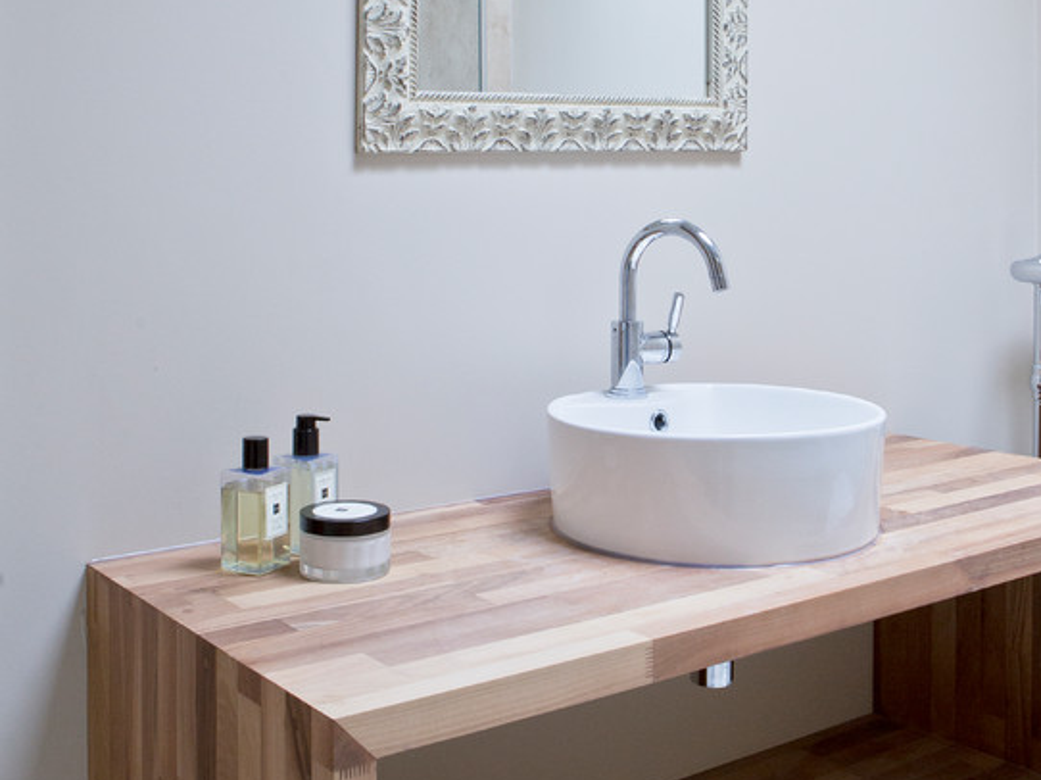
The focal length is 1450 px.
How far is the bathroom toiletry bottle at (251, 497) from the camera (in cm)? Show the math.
Edges: (255, 436), (254, 575)
Actual span ≈ 14.2 cm
Apparent span = √((255 - 254)² + (575 - 436)²) = 139 px
Depth = focal length · actual span / apparent span = 1450 · 14.2 / 139 = 148.1 cm
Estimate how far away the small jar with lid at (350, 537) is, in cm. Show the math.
Edges: (299, 541), (391, 541)
Actual span ≈ 9.2 cm
Apparent span = 391 - 299 = 92 px
Depth = focal length · actual span / apparent span = 1450 · 9.2 / 92 = 145.0 cm
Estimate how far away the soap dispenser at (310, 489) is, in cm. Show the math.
Edges: (327, 416), (293, 558)
Actual span ≈ 15.5 cm
Apparent span = √((327 - 293)² + (558 - 416)²) = 146 px
Depth = focal length · actual span / apparent span = 1450 · 15.5 / 146 = 153.9 cm
